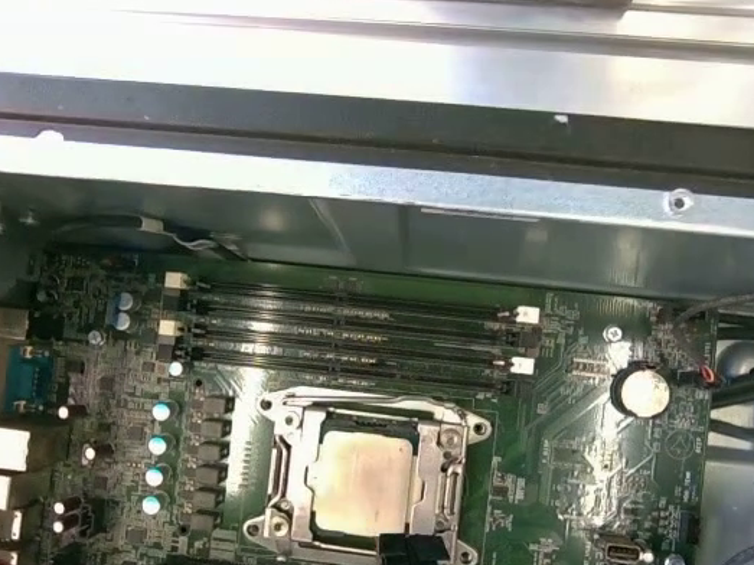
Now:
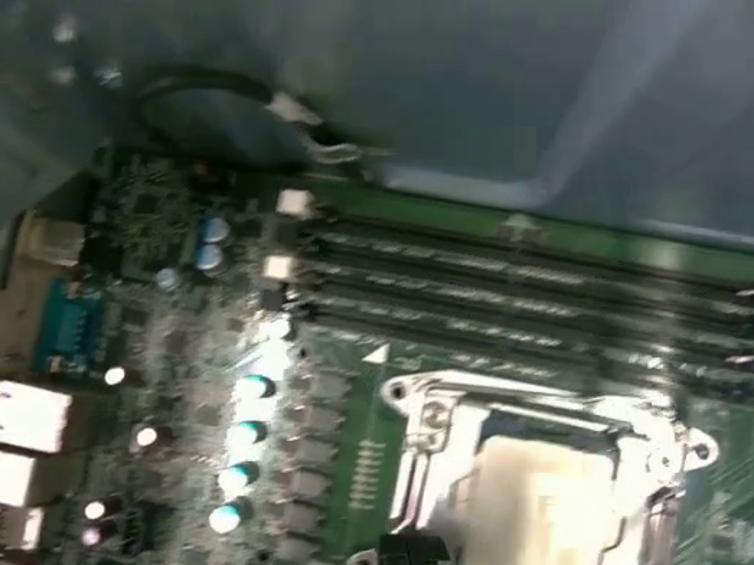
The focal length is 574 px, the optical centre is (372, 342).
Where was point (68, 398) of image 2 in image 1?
[28, 434]
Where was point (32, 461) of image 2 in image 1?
[10, 479]
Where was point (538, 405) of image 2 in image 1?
[363, 406]
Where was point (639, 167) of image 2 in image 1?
[386, 250]
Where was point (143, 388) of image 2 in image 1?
[87, 418]
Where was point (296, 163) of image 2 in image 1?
[177, 248]
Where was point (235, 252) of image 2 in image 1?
[144, 314]
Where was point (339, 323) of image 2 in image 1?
[220, 360]
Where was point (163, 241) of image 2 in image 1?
[91, 309]
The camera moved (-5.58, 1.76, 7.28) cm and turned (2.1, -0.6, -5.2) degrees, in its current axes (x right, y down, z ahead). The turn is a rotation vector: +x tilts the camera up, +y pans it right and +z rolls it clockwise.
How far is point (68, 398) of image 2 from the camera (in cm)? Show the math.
Same point in image 1: (28, 434)
Lens distortion: small
With the camera's turn undone = (28, 434) rotated by (-2.1, 0.6, 5.2) degrees = (26, 424)
Parallax in x = 26 - 68 = -42 px
Pixels from centre = 26 - 372 = -346 px
Depth = (focal length * move right - pixels from centre * move ahead) / parallax = (574 * (-5.58) - (-346) * 7.28) / (-42) = (-3202.92 - (-2518.88)) / (-42) = -684.04 / (-42) = 16.3 cm
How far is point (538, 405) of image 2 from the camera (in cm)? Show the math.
Same point in image 1: (363, 406)
Lens distortion: small
With the camera's turn undone = (363, 406) rotated by (-2.1, 0.6, 5.2) degrees = (362, 427)
Parallax in x = 362 - 538 = -176 px
Pixels from centre = 362 - 372 = -10 px
Depth = (focal length * move right - pixels from centre * move ahead) / parallax = (574 * (-5.58) - (-10) * 7.28) / (-176) = (-3202.92 - (-72.8)) / (-176) = -3130.12 / (-176) = 17.8 cm
